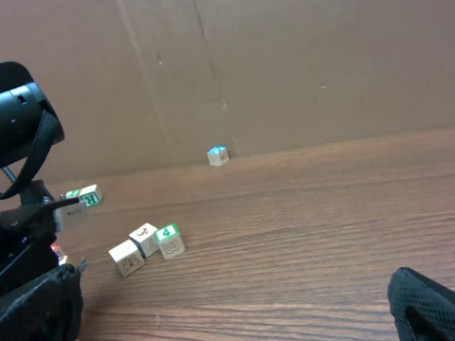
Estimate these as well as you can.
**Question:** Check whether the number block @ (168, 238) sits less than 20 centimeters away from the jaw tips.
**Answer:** No.

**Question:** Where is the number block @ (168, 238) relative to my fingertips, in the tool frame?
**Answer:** 9.7 centimeters left / 17.3 centimeters down / 25.0 centimeters forward.

